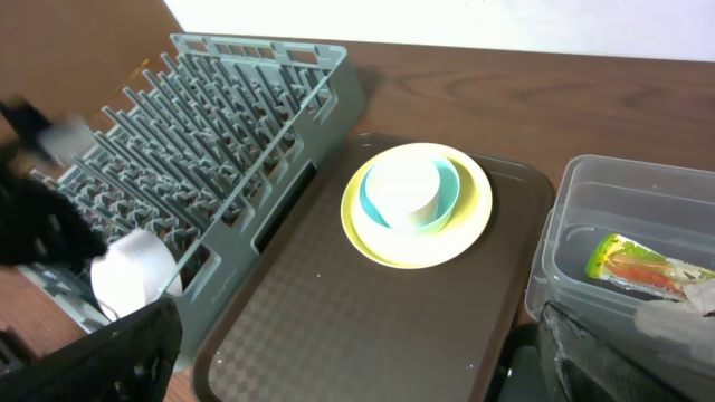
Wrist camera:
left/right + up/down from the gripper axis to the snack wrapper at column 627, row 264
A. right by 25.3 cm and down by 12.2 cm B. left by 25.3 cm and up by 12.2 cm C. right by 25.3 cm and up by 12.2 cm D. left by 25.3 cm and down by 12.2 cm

A.

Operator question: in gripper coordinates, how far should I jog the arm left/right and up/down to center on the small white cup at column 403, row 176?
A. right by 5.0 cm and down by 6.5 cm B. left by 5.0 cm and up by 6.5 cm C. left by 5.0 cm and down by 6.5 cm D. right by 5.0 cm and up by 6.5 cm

A.

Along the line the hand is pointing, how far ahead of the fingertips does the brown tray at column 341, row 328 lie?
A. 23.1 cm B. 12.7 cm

A.

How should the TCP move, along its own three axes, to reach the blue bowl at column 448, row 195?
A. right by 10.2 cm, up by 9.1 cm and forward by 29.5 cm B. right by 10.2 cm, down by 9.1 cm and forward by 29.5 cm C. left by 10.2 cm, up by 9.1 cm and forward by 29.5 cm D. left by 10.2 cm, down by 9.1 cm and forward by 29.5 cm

B.

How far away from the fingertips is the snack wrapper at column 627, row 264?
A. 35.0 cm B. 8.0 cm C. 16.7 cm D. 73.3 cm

A.

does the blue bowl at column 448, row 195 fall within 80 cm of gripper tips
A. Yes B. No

A.

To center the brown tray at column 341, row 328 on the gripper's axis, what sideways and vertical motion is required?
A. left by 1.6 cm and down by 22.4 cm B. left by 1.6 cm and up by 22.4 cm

A.

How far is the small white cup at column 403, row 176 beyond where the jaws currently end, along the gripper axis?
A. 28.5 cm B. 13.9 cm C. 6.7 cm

A.

